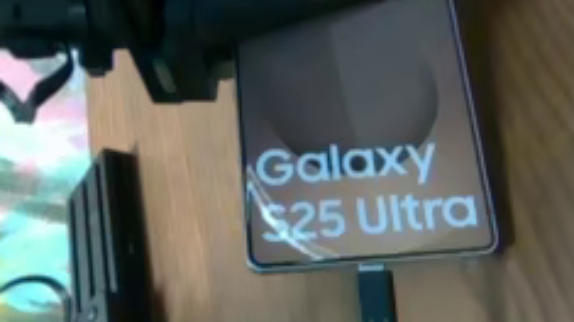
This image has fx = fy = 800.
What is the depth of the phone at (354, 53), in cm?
26.1
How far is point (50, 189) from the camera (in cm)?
113.6
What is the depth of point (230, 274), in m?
0.379
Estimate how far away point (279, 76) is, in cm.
26.1
